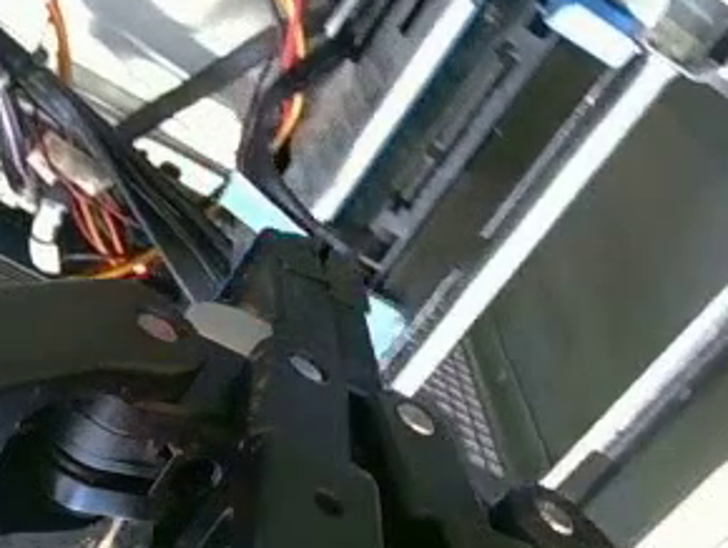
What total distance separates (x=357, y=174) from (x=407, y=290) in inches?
1.13

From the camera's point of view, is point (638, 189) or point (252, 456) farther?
point (638, 189)

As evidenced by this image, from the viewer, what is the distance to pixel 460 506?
11.2 centimetres

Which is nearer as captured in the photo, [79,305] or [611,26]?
[79,305]

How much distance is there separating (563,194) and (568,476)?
65mm

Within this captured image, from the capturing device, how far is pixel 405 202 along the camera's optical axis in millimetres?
219

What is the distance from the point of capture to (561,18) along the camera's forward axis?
19.5 centimetres

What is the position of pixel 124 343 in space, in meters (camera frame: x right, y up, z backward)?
(-0.026, -0.007, -0.105)

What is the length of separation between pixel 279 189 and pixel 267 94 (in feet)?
0.110

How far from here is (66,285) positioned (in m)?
0.107

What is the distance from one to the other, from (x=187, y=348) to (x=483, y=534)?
0.125 ft

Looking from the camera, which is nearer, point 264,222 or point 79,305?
point 79,305

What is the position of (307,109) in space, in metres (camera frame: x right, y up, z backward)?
(-0.017, 0.046, -0.287)

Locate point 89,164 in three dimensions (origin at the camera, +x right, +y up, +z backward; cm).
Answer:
(-8.4, 3.3, -30.0)

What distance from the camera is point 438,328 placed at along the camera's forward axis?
0.757 ft

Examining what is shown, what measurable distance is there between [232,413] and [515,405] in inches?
8.36

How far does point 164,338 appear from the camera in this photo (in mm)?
111

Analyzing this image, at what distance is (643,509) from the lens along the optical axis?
0.235 m

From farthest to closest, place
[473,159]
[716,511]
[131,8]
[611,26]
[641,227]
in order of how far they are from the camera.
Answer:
[716,511] > [131,8] > [641,227] > [473,159] > [611,26]

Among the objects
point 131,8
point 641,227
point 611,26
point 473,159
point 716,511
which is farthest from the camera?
point 716,511

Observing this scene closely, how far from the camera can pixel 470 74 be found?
21.1 cm

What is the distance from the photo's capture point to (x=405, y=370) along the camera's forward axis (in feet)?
0.770

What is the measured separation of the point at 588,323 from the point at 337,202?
10.9 cm
